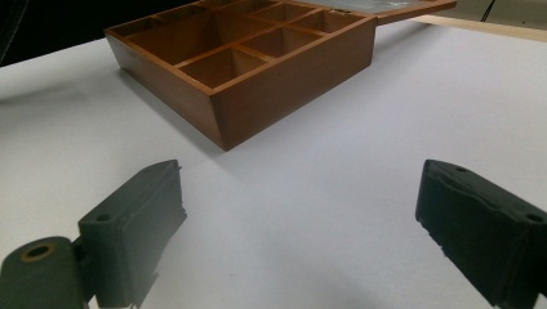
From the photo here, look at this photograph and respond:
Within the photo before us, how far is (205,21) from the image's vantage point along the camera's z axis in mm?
355

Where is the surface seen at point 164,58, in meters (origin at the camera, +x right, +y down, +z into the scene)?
(-0.132, -0.117, 0.341)

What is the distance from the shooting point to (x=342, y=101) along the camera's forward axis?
25.5cm

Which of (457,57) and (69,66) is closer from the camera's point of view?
(457,57)

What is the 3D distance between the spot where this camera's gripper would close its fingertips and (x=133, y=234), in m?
0.06

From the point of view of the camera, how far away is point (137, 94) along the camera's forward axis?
31.3cm

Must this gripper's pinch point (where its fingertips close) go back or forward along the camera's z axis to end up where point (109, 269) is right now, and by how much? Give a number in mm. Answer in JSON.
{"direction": "back", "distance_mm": 49}

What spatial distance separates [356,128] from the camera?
0.732 feet

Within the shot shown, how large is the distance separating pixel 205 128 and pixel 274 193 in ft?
0.28

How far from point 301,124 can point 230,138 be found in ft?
0.20

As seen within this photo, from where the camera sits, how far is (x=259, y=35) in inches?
10.51

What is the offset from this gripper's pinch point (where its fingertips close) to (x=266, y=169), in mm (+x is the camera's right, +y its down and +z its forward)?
(-14, 4, 87)

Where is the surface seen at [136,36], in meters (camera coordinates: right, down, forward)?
(-0.153, -0.132, 0.312)

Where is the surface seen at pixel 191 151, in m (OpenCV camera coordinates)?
(-0.065, -0.002, 0.224)

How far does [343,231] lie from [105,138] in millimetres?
224

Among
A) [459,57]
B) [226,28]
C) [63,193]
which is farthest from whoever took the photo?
[226,28]

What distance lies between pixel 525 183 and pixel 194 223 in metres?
0.20

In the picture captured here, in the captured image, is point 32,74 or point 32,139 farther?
point 32,74

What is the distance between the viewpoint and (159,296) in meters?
0.14

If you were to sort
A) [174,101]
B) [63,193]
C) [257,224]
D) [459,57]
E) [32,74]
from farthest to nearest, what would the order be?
[32,74] → [459,57] → [174,101] → [63,193] → [257,224]

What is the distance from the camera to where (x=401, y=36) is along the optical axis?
34.8 cm

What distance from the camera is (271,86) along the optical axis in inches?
8.58

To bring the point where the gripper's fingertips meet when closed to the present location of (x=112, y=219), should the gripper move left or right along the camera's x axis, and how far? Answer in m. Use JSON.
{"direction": "left", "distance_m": 0.044}

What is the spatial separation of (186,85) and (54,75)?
30.9 centimetres

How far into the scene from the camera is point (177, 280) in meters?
0.14

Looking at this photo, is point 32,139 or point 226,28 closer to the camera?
point 32,139

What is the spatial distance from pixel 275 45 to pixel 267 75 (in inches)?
3.53
